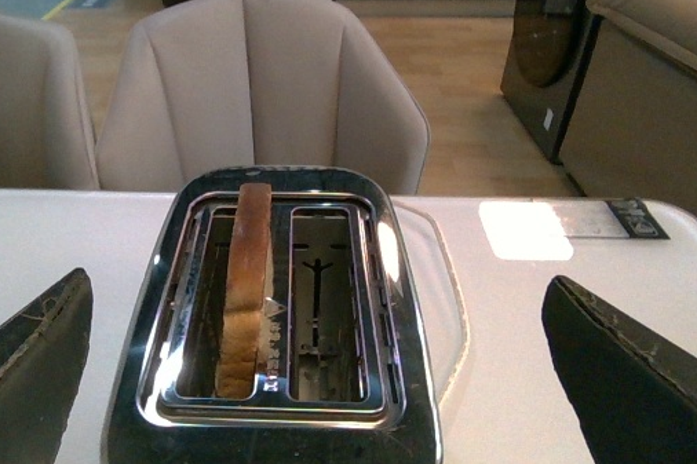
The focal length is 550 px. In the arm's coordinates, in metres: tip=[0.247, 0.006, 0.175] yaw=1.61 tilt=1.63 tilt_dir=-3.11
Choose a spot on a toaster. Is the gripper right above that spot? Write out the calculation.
Toaster: pixel (272, 457)
Spot straight below the gripper: below the picture
Offset right in the picture ≈ -0.010 m
Offset up in the picture ≈ 0.067 m
Picture right, in the arm's axes = (cos(yaw), sin(yaw)) = (cos(1.61), sin(1.61)) = (-0.039, 0.999)
Picture up, in the arm's axes = (-sin(yaw), cos(yaw)) = (-0.999, -0.039)
Move = offset right * picture right + offset up * picture up = -0.010 * (-0.039, 0.999) + 0.067 * (-0.999, -0.039) = (-0.067, -0.013) m
Goal = tip + move = (0.247, 0.006) + (-0.067, -0.013) = (0.180, -0.007) m
Distance to move = sqrt((-0.067)^2 + (-0.013)^2) = 0.068 m
Lined up (within 0.02 m)? 0.068 >= 0.02, so no
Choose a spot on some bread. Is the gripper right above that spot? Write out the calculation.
Bread: pixel (243, 287)
Spot straight below the gripper: below the picture
Offset right in the picture ≈ -0.025 m
Offset up in the picture ≈ 0.140 m
Picture right, in the arm's axes = (cos(yaw), sin(yaw)) = (cos(1.61), sin(1.61)) = (-0.039, 0.999)
Picture up, in the arm's axes = (-sin(yaw), cos(yaw)) = (-0.999, -0.039)
Move = offset right * picture right + offset up * picture up = -0.025 * (-0.039, 0.999) + 0.140 * (-0.999, -0.039) = (-0.139, -0.030) m
Goal = tip + move = (0.247, 0.006) + (-0.139, -0.030) = (0.108, -0.024) m
Distance to move = sqrt((-0.139)^2 + (-0.030)^2) = 0.142 m
Lined up (within 0.02 m)? 0.142 >= 0.02, so no
